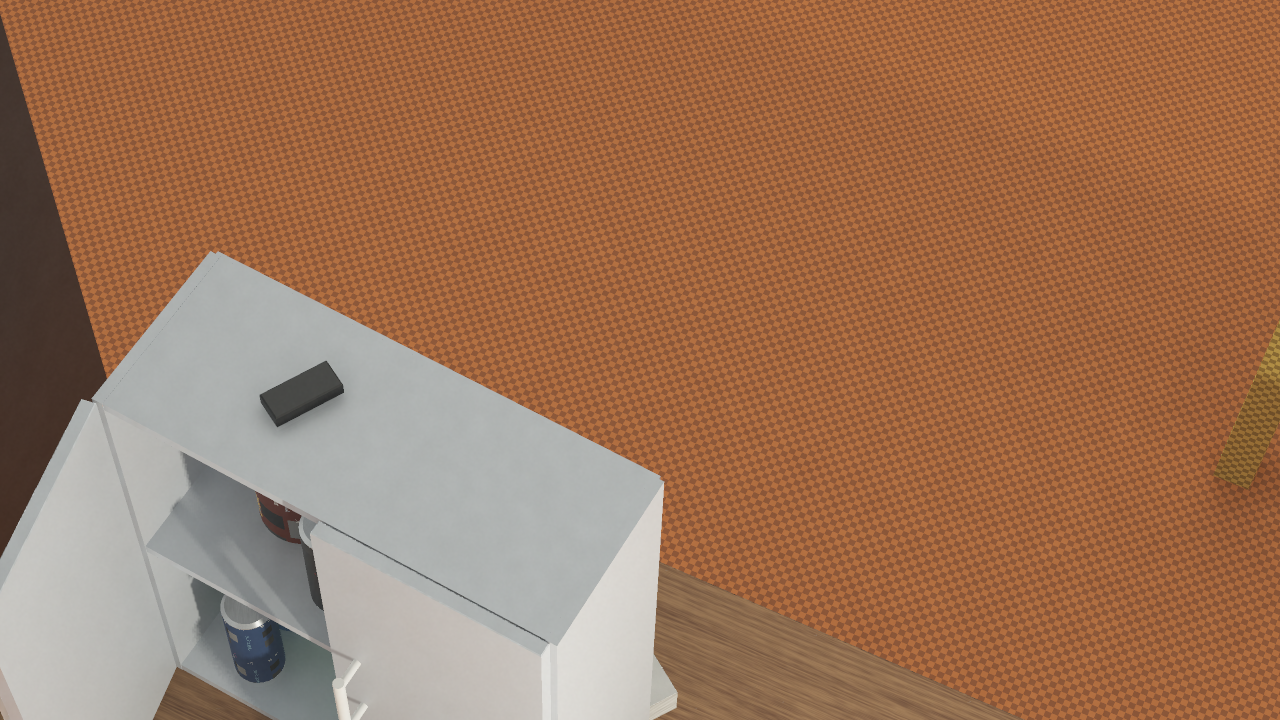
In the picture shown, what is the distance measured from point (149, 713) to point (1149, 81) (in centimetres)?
220.3

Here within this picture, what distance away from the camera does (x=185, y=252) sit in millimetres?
3956

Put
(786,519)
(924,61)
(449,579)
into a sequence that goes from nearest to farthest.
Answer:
1. (449,579)
2. (786,519)
3. (924,61)

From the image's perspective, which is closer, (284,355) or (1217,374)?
(284,355)

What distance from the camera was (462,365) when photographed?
385.9 cm

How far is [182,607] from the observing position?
2599 millimetres

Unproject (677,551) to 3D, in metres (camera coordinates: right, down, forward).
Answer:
(0.054, 0.277, 3.701)

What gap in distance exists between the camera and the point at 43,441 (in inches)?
116.25

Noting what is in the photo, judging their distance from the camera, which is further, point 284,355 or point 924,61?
point 924,61

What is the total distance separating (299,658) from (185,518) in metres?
0.279

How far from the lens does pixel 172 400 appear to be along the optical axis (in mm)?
2222

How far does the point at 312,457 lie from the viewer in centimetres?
219.5

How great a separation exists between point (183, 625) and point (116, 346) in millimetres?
1314

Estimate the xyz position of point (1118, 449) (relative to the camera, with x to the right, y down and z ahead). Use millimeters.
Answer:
(711, 133, 3808)

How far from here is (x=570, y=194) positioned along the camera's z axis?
403.1 cm

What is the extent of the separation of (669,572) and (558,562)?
61.2cm

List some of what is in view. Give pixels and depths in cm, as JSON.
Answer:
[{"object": "block", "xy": [301, 393], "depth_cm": 221.1}]

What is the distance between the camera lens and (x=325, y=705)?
264.6 centimetres
